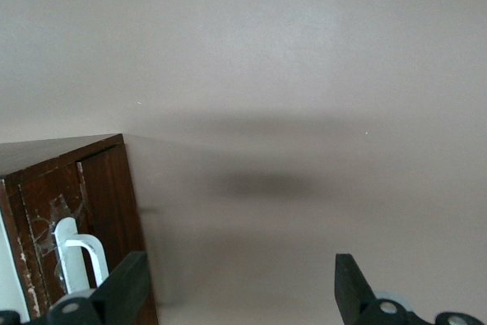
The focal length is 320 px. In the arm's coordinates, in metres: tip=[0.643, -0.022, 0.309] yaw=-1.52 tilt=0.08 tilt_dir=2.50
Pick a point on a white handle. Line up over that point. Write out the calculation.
White handle: at (79, 262)
Where the gripper would land: (264, 127)
Gap right in the image ≈ -0.199 m
Gap up in the image ≈ -0.122 m
Image right, in the arm's axes = (cos(yaw), sin(yaw)) = (cos(-1.52), sin(-1.52)) = (0.051, -0.999)
Image up, in the arm's axes = (-sin(yaw), cos(yaw)) = (0.999, 0.051)
Move = gap right × image right + gap up × image up = -0.199 × (0.051, -0.999) + (-0.122) × (0.999, 0.051) = (-0.132, 0.193) m
Goal = tip + move = (0.643, -0.022) + (-0.132, 0.193) = (0.511, 0.171) m
Distance to move = √((-0.132)² + 0.193²) = 0.234 m
Lined up before moving (within 0.02 m)? 0.234 ≥ 0.02, so no
